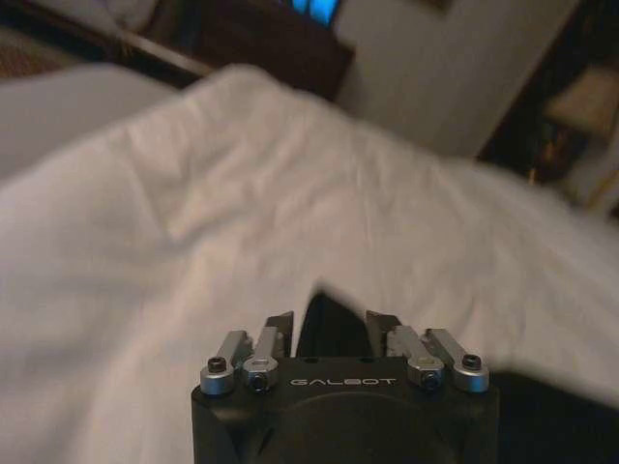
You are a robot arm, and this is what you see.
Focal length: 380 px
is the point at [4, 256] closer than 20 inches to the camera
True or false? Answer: True
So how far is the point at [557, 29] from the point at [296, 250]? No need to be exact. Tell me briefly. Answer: Just about 152 inches.
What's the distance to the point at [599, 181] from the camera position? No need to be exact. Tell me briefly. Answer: Depth: 90 inches.
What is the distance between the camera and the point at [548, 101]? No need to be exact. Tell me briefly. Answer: Looks like 126 inches.
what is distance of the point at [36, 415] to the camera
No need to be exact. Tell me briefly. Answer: Maybe 9 inches.
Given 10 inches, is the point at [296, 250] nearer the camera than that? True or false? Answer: False
